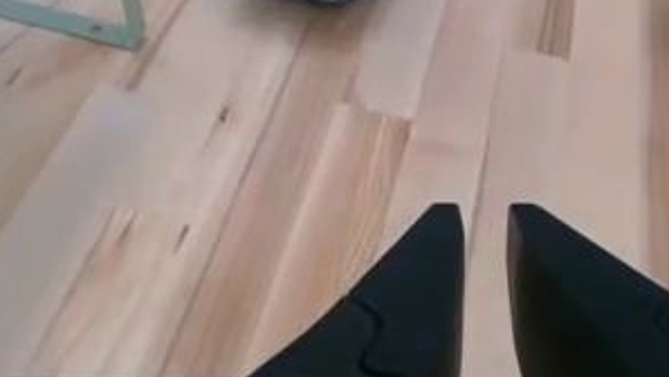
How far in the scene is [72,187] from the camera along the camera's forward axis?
381 millimetres

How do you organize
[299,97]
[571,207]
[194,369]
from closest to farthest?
[194,369] < [571,207] < [299,97]

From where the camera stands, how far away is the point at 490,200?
38.6 cm

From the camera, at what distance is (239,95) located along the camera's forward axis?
1.374 feet

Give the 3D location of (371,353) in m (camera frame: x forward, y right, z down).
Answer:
(0.065, 0.003, 0.014)

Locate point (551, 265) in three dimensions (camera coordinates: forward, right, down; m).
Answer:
(0.083, 0.025, 0.009)

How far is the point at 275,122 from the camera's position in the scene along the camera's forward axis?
41.0 centimetres

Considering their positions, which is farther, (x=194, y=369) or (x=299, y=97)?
(x=299, y=97)

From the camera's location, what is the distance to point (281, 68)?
16.97 inches

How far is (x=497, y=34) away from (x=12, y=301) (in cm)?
30.7

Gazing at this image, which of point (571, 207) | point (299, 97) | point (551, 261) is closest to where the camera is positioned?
point (551, 261)

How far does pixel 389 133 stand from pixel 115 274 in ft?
0.516

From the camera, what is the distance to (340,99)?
0.420 meters

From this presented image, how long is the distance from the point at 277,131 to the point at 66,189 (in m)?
0.109

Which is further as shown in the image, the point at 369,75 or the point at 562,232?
the point at 369,75

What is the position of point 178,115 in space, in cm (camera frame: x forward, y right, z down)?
(40.9, -8.4, -4.1)

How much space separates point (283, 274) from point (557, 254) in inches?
11.01

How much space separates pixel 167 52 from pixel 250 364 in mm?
195

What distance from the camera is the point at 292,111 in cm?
41.4

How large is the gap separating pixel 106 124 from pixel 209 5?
0.105 metres

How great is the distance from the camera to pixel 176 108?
0.412 m

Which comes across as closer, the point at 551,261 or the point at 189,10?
the point at 551,261

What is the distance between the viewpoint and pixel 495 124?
415mm
